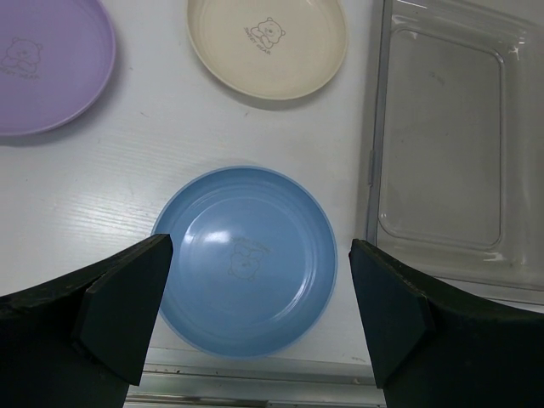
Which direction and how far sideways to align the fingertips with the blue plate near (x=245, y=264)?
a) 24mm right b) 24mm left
b) 24mm left
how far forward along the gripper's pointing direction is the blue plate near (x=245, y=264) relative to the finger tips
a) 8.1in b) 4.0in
b) 4.0in
